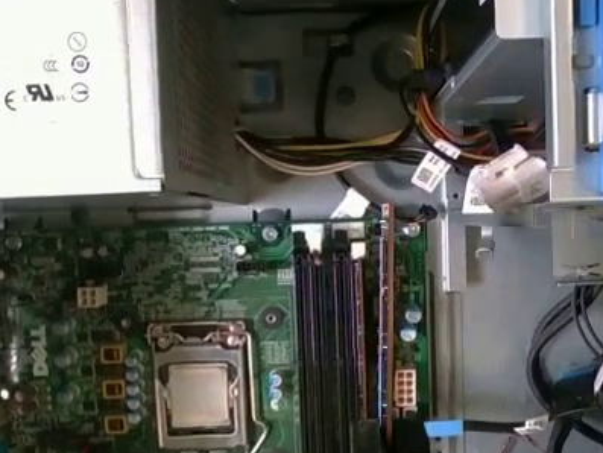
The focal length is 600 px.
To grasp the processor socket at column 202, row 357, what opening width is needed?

0.050 m

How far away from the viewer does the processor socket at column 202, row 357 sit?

0.306 m

